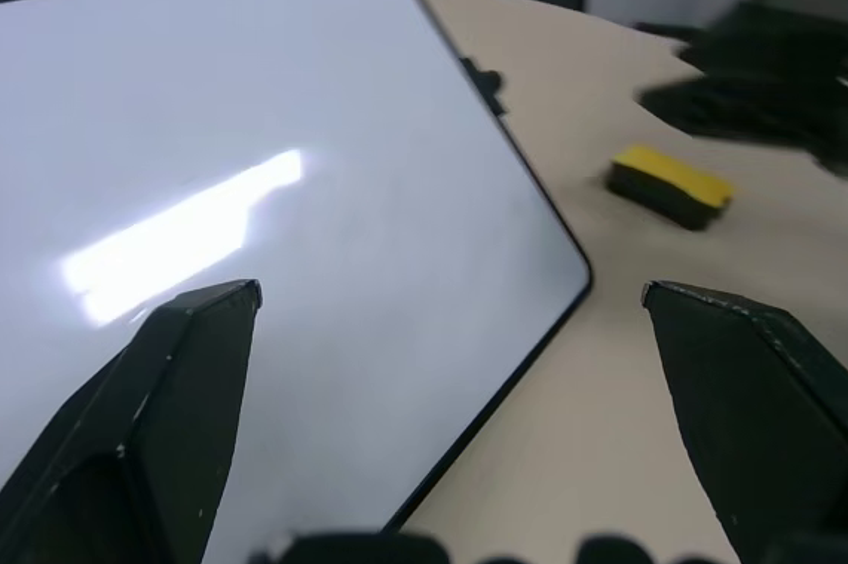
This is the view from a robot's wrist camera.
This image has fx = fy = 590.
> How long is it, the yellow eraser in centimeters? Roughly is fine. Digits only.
7
